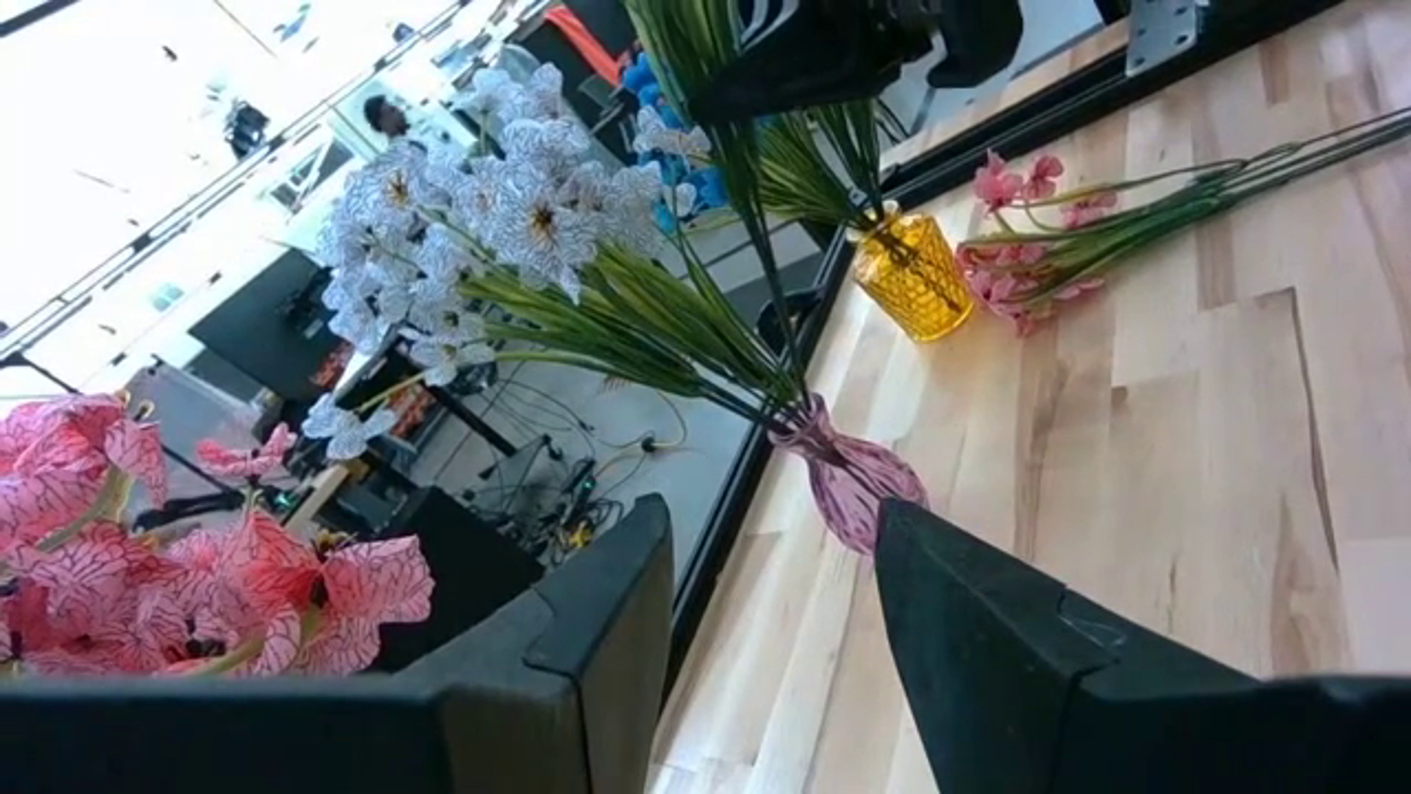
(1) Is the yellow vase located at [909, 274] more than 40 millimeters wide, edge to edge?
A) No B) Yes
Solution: B) Yes
